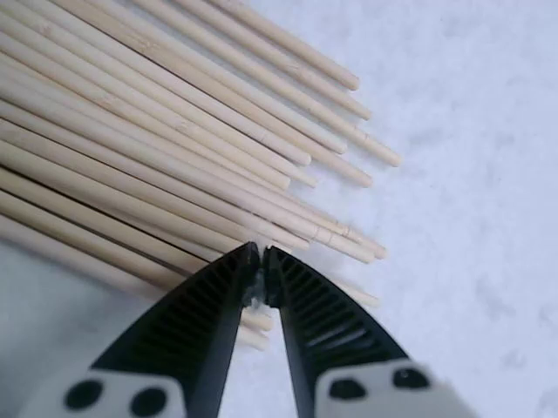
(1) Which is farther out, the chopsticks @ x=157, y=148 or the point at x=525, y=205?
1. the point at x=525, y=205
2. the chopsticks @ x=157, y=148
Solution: 1
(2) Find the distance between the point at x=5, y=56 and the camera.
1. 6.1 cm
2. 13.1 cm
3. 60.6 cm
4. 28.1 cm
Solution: 2
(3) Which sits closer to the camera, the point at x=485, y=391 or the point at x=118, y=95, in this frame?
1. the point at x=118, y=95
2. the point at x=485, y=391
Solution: 1
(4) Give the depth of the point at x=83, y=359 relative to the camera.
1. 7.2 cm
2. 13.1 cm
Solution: 2
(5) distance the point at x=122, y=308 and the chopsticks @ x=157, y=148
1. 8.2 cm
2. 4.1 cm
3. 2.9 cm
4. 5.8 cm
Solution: 4
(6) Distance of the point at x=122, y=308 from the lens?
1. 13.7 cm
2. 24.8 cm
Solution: 1
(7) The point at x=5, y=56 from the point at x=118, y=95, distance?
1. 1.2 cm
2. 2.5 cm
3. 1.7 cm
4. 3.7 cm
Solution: 4
